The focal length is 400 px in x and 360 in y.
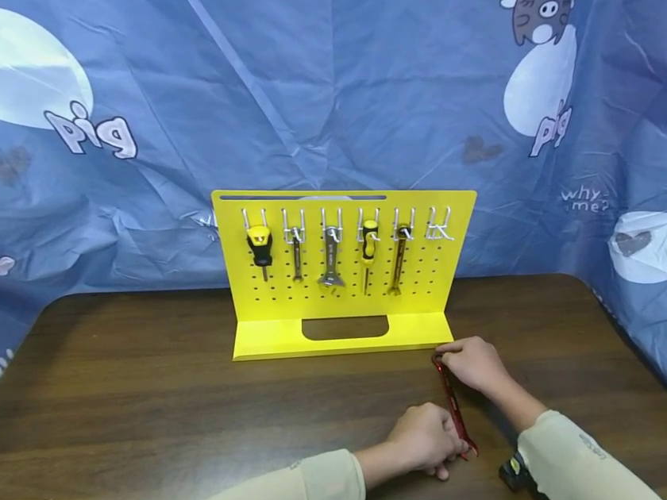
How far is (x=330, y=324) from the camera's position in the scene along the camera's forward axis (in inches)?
27.22

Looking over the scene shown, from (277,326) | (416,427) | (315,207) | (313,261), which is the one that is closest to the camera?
(416,427)

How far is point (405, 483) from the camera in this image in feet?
1.576

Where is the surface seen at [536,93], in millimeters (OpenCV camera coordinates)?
(250, -215, 478)

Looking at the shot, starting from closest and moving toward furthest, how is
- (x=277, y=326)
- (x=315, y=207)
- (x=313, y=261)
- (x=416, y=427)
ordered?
(x=416, y=427)
(x=315, y=207)
(x=313, y=261)
(x=277, y=326)

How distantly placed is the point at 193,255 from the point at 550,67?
56.5 centimetres

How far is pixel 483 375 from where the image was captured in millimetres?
515

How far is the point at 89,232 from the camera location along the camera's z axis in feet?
2.029

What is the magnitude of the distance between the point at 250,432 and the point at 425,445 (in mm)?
234

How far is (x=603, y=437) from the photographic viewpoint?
1.711 feet

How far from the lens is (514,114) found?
0.493 metres

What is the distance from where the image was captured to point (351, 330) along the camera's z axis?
0.677 m

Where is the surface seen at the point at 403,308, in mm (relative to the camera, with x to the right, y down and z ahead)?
(124, 114, 692)

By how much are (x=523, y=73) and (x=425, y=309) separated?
0.428 meters

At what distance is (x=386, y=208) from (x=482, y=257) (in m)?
0.266

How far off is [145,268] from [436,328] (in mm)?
483

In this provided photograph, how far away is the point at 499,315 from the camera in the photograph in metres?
0.712

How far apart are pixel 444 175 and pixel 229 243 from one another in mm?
328

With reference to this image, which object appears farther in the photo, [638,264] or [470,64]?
[638,264]

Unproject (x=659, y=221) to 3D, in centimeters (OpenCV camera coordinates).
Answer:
(48.3, -4.8, 55.0)

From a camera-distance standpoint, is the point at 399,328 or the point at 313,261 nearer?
the point at 313,261

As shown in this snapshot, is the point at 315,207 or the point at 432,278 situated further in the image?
the point at 432,278

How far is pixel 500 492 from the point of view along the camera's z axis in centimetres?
47.2
